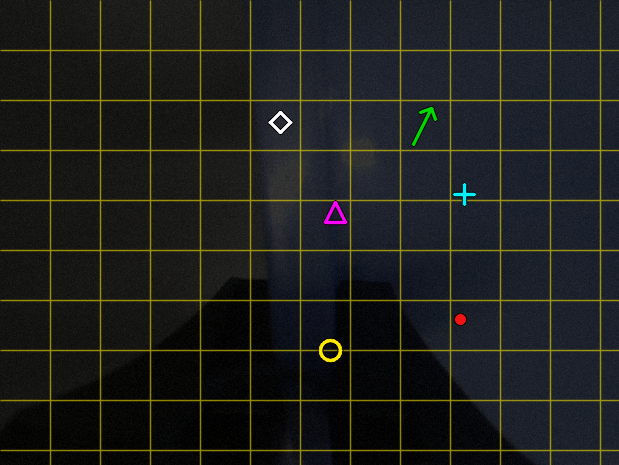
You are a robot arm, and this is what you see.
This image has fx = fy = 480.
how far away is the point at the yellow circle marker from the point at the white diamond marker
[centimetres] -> 4.4 cm
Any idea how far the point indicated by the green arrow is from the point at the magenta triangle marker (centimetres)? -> 3.6 cm
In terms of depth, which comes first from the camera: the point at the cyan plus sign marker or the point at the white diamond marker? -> the point at the white diamond marker
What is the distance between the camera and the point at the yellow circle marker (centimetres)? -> 9.1 cm
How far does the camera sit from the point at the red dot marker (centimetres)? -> 13.6 cm
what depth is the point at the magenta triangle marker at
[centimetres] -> 12.6 cm
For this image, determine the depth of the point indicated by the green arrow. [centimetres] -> 12.0 cm
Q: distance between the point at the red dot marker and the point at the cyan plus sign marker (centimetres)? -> 3.7 cm
